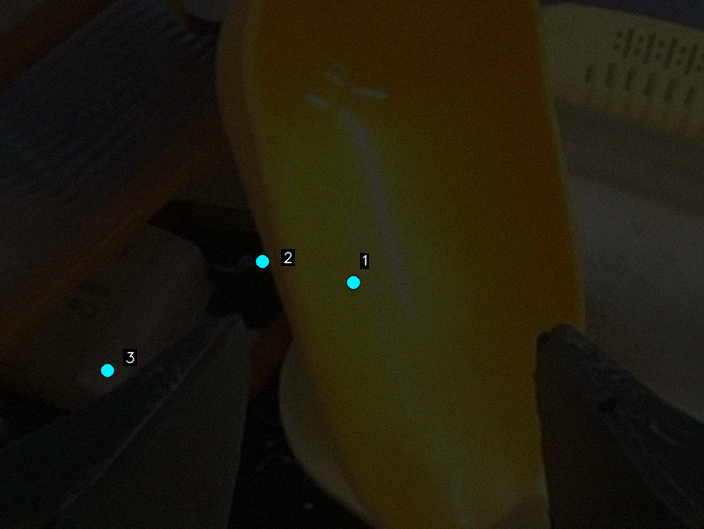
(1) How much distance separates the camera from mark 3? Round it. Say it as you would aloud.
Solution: fifty-one centimetres
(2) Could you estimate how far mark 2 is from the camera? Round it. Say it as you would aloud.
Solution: sixty-three centimetres
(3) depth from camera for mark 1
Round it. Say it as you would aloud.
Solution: eighteen centimetres
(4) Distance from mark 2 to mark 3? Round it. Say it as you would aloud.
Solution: fourteen centimetres
